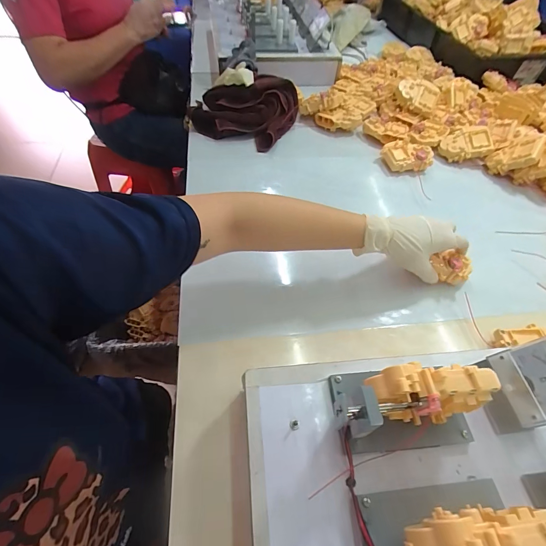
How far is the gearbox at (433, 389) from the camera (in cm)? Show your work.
Endpoints: (364, 381), (500, 388)
Physical span ~ 11.8 cm
Span in the image = sqrt((500 - 364)**2 + (388 - 381)**2) = 136 px
Focal length ~ 320 px
Depth = focal length * physical span / span in the image = 320 * 11.8 / 136 = 27.8 cm
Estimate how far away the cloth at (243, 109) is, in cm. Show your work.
Endpoints: (188, 113), (297, 113)
Physical span ~ 24.3 cm
Span in the image = 297 - 188 = 109 px
Depth = focal length * physical span / span in the image = 320 * 24.3 / 109 = 71.3 cm
